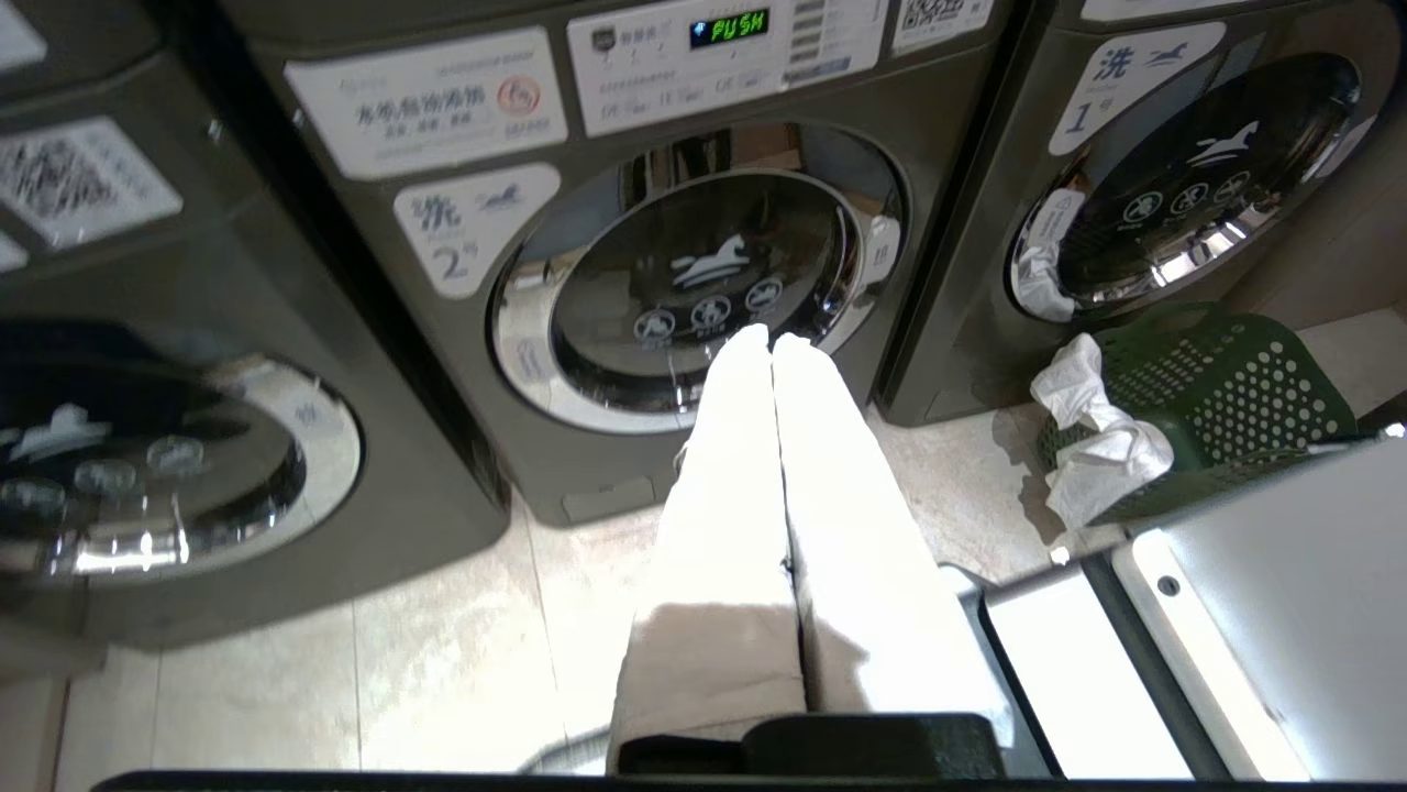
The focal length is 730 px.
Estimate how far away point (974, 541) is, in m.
1.371
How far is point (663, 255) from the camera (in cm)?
83.7
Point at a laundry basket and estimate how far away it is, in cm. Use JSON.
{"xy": [1214, 375], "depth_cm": 136.9}
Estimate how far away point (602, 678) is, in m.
1.263
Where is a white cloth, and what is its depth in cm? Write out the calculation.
Position in the image: (1116, 460)
Opposite edges: (1037, 376), (1124, 495)
Size in pixels = √((1124 - 1037)² + (495 - 376)²) = 147 px
Actual size ≈ 23.5 cm
Depth = focal length · actual size / size in pixels = 730 · 23.5 / 147 = 116.7 cm
